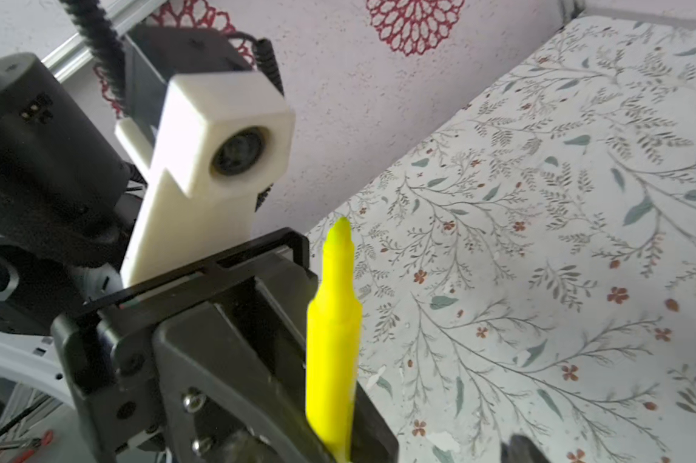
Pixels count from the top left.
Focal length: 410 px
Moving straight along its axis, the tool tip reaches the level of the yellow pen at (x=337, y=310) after 2.3 cm.
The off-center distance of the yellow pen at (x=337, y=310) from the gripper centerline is 1.2 cm to the left.
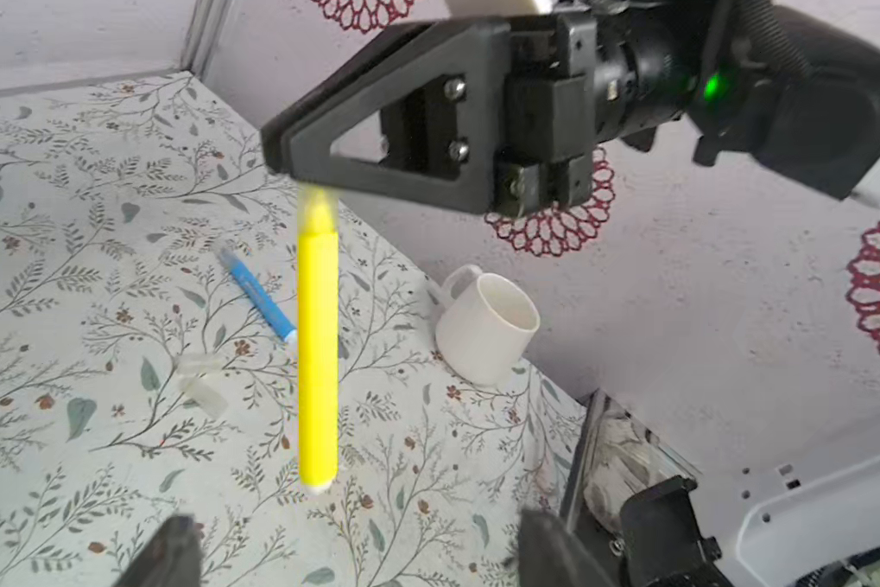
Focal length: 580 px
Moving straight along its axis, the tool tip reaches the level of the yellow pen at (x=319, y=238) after 10.4 cm.
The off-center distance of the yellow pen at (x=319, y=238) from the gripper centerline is 1.8 cm to the left.
